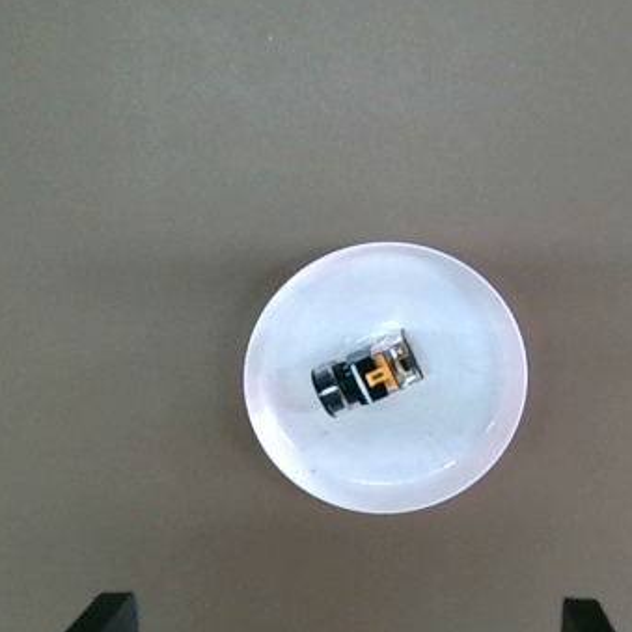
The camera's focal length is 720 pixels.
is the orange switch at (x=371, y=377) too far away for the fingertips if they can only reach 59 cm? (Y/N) N.
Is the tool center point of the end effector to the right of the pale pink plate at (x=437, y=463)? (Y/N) N.
